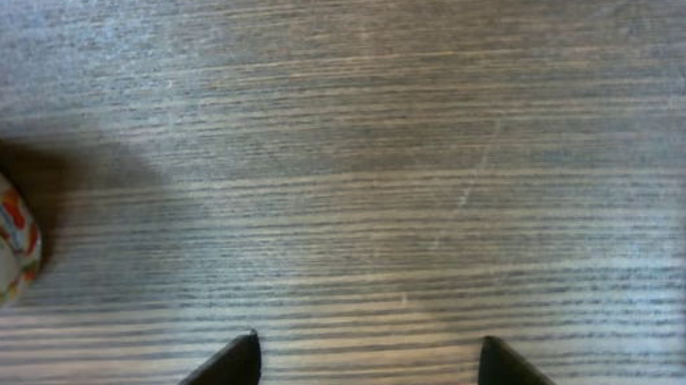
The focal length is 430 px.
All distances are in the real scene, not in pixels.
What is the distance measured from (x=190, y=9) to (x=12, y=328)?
0.464 ft

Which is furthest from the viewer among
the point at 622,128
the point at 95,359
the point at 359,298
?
the point at 95,359

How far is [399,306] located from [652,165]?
8.8 centimetres

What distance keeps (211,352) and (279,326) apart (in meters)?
0.030

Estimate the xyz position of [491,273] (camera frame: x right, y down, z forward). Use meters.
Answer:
(0.048, 0.026, 0.134)

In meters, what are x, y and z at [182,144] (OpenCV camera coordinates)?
(-0.048, -0.015, 0.133)

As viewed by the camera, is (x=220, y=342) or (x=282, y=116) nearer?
(x=282, y=116)

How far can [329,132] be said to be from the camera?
12.6 centimetres

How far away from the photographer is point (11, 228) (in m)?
0.136

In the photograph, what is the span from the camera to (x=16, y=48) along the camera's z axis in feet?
0.425

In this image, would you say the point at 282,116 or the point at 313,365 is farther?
the point at 313,365

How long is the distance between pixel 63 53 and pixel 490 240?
0.138m

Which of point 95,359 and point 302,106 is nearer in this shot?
point 302,106

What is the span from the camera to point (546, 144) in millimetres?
118

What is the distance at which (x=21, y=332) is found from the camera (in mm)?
169

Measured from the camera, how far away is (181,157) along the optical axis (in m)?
0.135

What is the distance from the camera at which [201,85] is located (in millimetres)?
126

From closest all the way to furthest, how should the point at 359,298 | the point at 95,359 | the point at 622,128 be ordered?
the point at 622,128 < the point at 359,298 < the point at 95,359

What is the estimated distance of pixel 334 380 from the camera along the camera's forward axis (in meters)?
0.158

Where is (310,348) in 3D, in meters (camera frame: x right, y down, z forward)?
(-0.011, 0.056, 0.154)

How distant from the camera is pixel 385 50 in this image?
0.115 metres

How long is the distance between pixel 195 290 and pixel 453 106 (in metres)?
0.106

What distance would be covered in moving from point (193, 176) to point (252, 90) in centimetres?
3.4
